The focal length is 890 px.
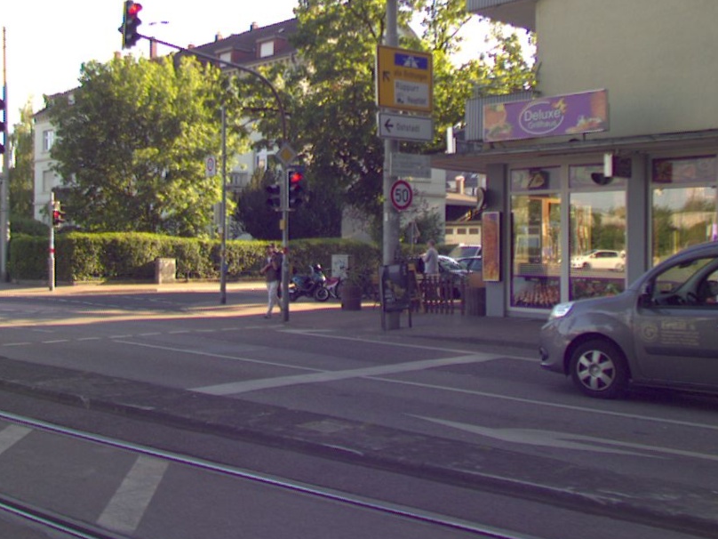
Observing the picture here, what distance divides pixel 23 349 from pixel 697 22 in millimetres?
12509

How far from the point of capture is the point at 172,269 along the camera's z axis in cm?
3632

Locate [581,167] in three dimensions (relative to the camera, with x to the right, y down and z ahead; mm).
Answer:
(4293, -1947, 17768)

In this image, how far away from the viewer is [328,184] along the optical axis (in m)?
27.7

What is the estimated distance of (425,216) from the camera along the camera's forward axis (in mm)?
54852

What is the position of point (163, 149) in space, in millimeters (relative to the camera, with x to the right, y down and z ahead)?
(-8778, -5187, 38746)

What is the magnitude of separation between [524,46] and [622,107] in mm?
17631

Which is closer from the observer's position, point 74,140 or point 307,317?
point 307,317

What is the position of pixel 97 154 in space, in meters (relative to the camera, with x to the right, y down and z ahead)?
(-11.62, -4.93, 38.13)

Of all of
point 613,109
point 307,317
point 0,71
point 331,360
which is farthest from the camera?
point 0,71

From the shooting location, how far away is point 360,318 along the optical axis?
19.8m

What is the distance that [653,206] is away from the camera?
55.1 feet

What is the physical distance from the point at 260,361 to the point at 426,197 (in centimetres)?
5074

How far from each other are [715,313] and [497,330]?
734 cm

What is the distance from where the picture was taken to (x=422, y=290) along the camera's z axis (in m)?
20.6

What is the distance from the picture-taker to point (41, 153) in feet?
250

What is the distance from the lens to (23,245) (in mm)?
34251

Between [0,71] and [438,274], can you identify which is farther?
[0,71]

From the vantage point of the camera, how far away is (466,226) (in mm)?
79523

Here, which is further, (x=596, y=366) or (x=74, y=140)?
(x=74, y=140)

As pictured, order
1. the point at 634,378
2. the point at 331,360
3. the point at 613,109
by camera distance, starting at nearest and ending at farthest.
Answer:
1. the point at 634,378
2. the point at 331,360
3. the point at 613,109

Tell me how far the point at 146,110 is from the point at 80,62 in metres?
3.65

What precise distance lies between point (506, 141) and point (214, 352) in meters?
8.62
